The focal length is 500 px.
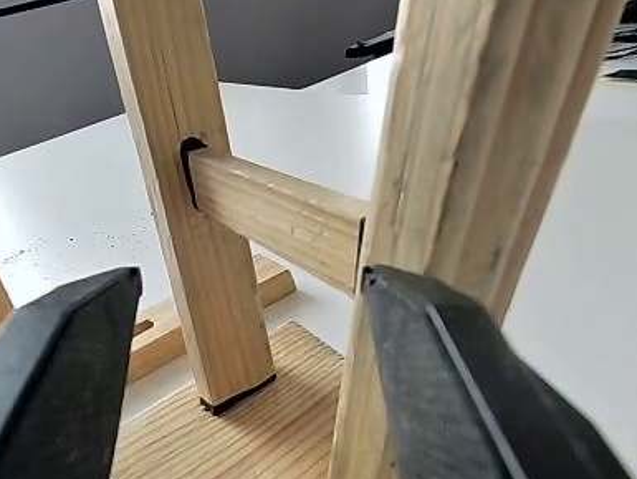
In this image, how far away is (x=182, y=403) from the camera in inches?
9.11

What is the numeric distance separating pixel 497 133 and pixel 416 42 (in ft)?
0.066

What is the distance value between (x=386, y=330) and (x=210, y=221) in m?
0.126

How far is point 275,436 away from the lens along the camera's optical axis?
0.208m

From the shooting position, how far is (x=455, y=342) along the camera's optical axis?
0.232 ft

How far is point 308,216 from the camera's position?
141mm

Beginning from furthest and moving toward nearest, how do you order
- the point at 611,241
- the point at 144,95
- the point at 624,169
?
the point at 624,169, the point at 611,241, the point at 144,95

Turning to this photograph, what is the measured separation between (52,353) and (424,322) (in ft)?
0.176

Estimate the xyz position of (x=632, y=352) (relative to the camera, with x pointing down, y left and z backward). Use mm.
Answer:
(53, -147, -253)

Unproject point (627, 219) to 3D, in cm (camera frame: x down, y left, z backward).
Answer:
(-1.3, -19.8, -34.9)

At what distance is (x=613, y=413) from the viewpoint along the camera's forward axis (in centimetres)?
22.6

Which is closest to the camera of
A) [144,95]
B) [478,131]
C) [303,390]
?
[478,131]

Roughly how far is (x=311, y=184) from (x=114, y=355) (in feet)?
0.262

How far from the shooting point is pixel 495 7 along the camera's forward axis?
7.7cm

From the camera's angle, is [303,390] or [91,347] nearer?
[91,347]

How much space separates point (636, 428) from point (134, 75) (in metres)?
0.240

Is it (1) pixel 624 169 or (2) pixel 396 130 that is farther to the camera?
(1) pixel 624 169

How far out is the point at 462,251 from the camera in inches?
3.93

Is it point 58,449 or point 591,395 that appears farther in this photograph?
point 591,395

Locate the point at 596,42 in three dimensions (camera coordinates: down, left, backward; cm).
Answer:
(-3.1, -4.3, -8.5)

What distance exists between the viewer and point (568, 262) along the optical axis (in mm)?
320

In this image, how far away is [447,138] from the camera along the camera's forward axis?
8.7 centimetres

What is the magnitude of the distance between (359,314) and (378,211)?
2.4cm
